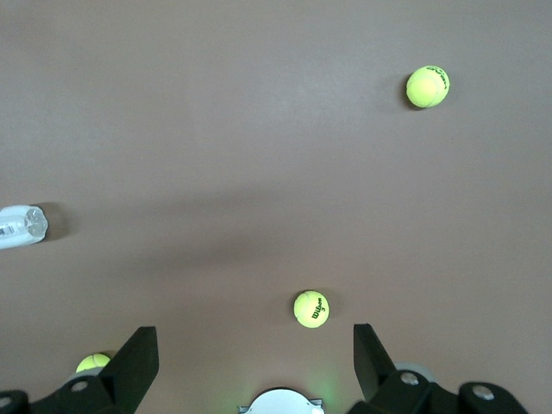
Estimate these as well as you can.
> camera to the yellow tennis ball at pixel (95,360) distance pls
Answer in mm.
676
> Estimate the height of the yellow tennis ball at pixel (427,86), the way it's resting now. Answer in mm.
60
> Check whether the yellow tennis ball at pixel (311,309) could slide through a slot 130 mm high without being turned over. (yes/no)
Yes.
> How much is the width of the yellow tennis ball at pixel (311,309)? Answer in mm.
66
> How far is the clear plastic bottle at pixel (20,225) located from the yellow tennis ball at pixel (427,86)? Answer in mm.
728
